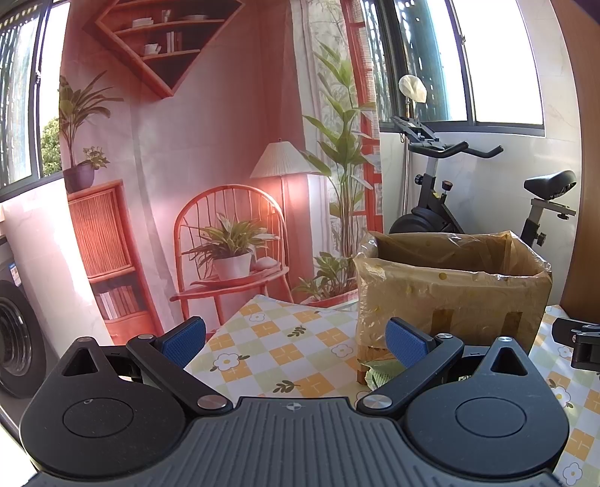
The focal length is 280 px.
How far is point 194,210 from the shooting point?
86.7 centimetres

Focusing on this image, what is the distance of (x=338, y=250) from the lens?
1.179 meters

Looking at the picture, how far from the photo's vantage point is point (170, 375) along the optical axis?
70 millimetres

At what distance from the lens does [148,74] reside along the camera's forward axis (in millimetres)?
664

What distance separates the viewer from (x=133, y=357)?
7.8cm

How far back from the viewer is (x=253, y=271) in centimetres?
101.6

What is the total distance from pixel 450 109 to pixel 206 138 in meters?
1.470

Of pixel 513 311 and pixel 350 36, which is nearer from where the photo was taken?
pixel 513 311

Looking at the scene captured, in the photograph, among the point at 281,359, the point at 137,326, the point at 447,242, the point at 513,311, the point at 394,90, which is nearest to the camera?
the point at 513,311

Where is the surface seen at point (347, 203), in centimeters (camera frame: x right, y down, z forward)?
(21.9, -20.7, 114.1)

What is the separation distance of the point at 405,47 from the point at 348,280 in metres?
1.666

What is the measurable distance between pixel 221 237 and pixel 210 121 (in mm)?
393

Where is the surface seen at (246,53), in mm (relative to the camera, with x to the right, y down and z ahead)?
(-164, -689, 780)

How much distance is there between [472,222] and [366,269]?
1.326 m

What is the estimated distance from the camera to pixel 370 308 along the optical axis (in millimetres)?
379

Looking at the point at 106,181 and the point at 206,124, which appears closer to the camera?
the point at 106,181

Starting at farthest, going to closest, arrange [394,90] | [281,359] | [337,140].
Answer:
[394,90] > [337,140] > [281,359]

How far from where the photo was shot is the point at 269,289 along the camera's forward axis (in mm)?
1065

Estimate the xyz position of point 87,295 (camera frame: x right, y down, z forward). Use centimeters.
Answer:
(-93.8, 19.0, 100.9)

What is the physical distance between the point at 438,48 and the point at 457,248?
1.656 meters

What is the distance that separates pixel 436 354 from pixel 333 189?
1056 millimetres

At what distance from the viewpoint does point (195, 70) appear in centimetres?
72.6

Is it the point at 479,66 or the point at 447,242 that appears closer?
the point at 447,242
